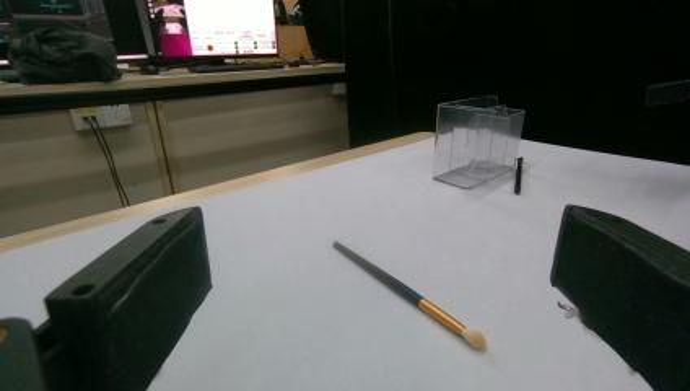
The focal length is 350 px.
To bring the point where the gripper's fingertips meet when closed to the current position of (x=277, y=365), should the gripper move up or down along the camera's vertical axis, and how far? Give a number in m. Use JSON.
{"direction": "down", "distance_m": 0.092}

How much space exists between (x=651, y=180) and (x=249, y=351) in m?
0.543

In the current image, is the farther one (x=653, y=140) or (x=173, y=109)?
(x=173, y=109)

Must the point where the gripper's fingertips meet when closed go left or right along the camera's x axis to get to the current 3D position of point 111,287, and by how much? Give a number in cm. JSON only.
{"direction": "left", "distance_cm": 4.7}

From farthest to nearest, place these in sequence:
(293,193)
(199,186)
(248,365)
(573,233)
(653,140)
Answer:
(199,186)
(653,140)
(293,193)
(248,365)
(573,233)

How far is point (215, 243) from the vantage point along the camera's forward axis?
13.26 inches

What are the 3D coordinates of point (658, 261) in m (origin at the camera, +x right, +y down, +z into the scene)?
(0.056, 0.012, 0.063)

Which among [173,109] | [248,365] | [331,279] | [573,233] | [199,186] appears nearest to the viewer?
[573,233]

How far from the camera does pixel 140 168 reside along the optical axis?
4.541 ft

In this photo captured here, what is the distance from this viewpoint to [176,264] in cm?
7.2

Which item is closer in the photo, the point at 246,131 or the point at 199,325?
the point at 199,325

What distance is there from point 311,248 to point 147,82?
4.101 feet

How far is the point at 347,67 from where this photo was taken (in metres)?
1.458

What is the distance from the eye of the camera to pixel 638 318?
0.216 ft

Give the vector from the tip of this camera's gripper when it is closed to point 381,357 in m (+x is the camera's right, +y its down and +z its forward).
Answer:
(0.012, 0.090, 0.098)

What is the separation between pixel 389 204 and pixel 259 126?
1403 mm

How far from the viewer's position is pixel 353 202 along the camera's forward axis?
16.61 inches

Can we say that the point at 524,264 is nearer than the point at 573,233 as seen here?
No

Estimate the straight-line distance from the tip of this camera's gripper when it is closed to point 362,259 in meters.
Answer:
0.194

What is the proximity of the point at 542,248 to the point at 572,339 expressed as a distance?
0.376 ft

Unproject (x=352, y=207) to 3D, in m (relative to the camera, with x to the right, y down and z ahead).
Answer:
(0.008, 0.014, 0.409)

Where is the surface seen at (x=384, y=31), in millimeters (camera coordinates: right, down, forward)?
(151, -628, 1348)

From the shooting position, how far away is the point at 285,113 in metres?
1.772

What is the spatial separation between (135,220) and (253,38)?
5.559 ft

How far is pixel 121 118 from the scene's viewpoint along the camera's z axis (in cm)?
127.2

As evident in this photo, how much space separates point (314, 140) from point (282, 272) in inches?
67.07

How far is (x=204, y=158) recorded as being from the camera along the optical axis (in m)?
1.559
